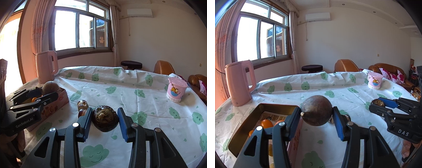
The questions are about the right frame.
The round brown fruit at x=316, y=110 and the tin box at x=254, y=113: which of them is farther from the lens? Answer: the tin box
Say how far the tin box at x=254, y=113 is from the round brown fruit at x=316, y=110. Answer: approximately 0.211 m
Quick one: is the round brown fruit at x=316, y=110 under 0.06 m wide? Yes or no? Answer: yes
